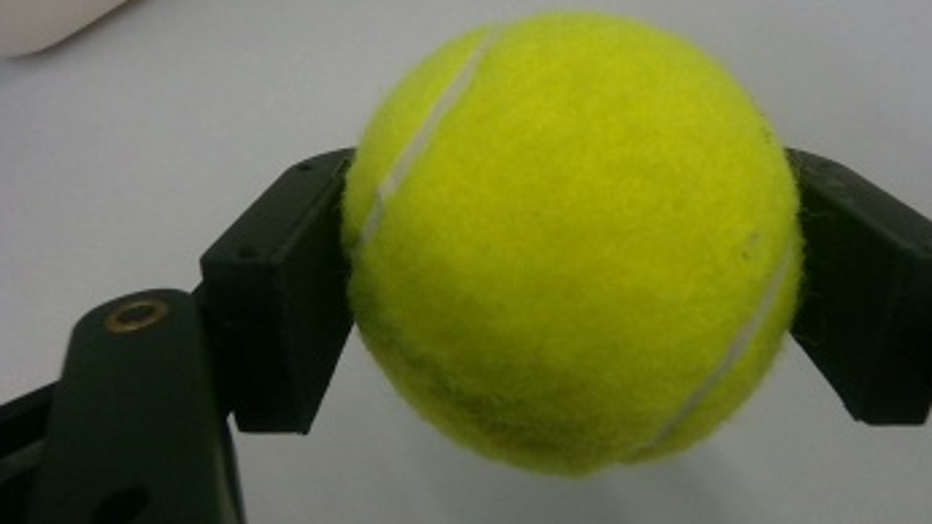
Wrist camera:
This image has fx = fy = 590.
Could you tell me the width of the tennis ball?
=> Approximately 64 mm
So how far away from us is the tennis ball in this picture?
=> Approximately 71 mm
